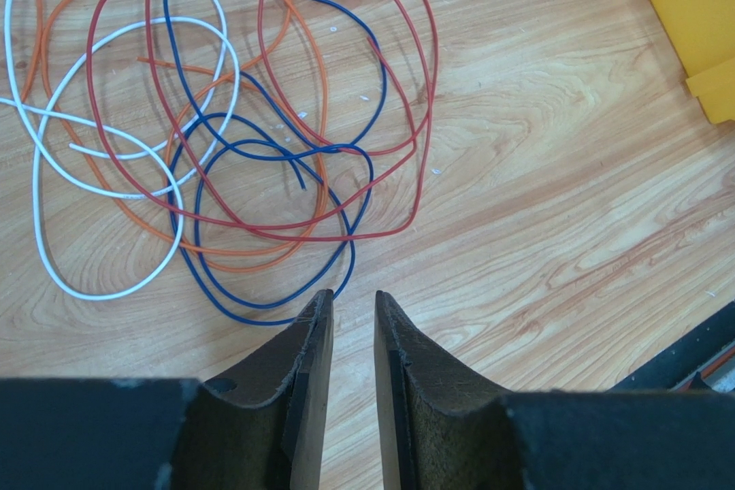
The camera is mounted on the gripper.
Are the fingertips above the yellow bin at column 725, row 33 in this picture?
no
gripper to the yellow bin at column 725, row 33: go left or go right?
right
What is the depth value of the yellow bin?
11.1 inches
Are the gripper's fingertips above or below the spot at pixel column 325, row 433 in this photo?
above
